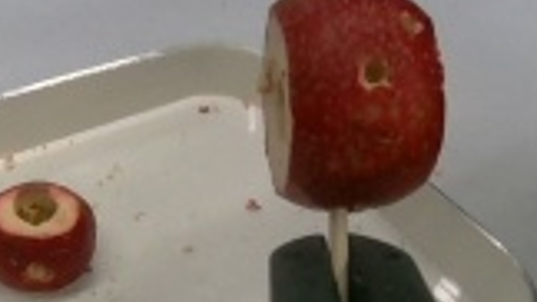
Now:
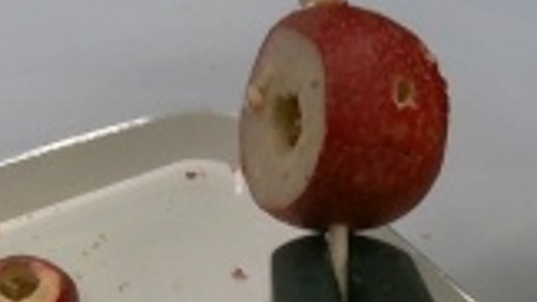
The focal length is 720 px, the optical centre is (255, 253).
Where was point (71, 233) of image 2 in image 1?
[86, 164]
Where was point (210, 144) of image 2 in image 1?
[223, 80]
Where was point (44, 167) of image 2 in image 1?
[58, 97]
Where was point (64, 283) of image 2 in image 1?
[82, 209]
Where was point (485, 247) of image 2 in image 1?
[496, 183]
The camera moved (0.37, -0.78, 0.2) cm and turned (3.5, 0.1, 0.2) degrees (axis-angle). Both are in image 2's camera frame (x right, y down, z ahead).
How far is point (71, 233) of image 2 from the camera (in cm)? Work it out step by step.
Same point in image 1: (86, 164)
Lens distortion: small
Without the rotation = (86, 164) rotated by (-3.5, -0.1, -0.2) degrees = (85, 209)
Shift in y = 209 - 233 = -24 px
Pixels from centre = 209 - 253 = -44 px
Depth = (focal length * move down - pixels from centre * move ahead) / shift = (720 * (-0.78) - (-44) * 0.2) / (-24) = (-561.6 - (-8.8)) / (-24) = -552.8 / (-24) = 23.0 cm
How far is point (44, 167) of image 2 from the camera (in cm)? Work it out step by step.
Same point in image 1: (58, 97)
Lens distortion: small
Without the rotation = (58, 97) rotated by (-3.5, -0.1, -0.2) degrees = (58, 143)
Shift in y = 143 - 167 = -24 px
Pixels from centre = 143 - 253 = -110 px
Depth = (focal length * move down - pixels from centre * move ahead) / shift = (720 * (-0.78) - (-110) * 0.2) / (-24) = (-561.6 - (-22)) / (-24) = -539.6 / (-24) = 22.5 cm
